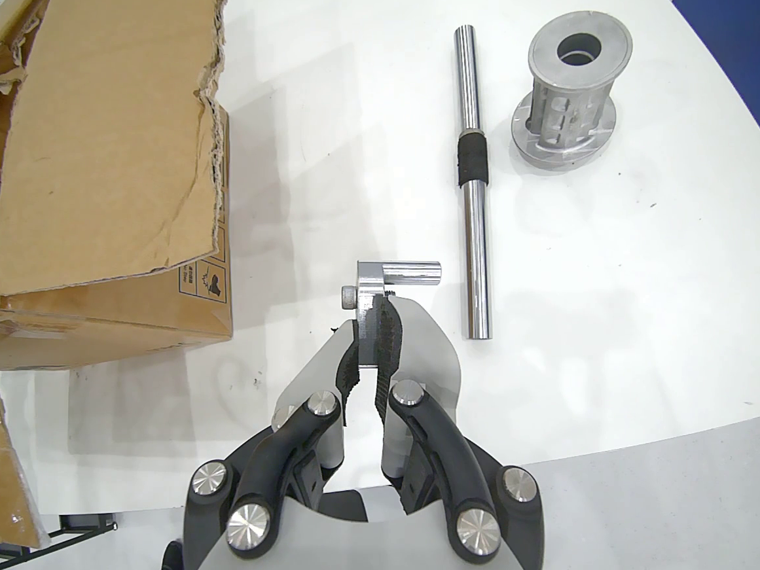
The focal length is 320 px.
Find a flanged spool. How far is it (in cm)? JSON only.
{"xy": [572, 104], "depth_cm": 14.6}
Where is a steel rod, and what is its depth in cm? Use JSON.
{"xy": [472, 173], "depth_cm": 19.7}
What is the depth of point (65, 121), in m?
0.144
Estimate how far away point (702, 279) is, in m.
0.157
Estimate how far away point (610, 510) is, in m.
0.659
